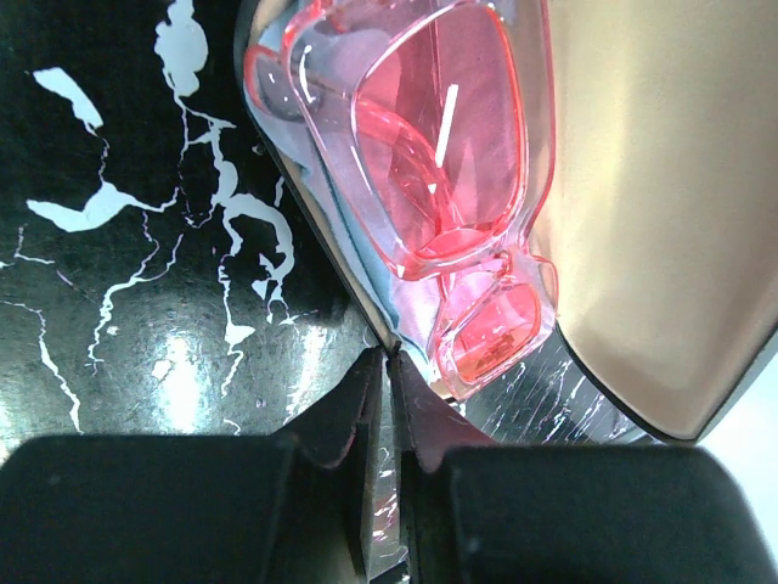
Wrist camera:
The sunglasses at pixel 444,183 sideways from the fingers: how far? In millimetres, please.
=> Right by 15 mm.
